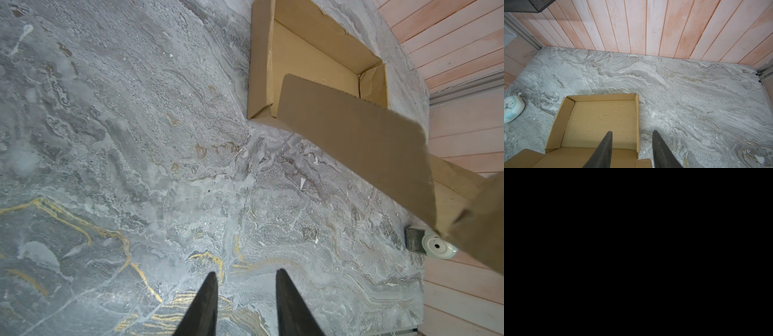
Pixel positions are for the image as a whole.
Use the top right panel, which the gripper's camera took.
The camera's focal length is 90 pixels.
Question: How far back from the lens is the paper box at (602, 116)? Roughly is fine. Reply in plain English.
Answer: Approximately 36 cm.

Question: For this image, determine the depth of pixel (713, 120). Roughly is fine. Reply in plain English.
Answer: It's roughly 31 cm from the lens.

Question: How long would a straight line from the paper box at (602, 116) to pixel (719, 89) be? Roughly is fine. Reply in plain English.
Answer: 45 cm

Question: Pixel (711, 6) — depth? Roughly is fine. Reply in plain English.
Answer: I'd estimate 28 cm.

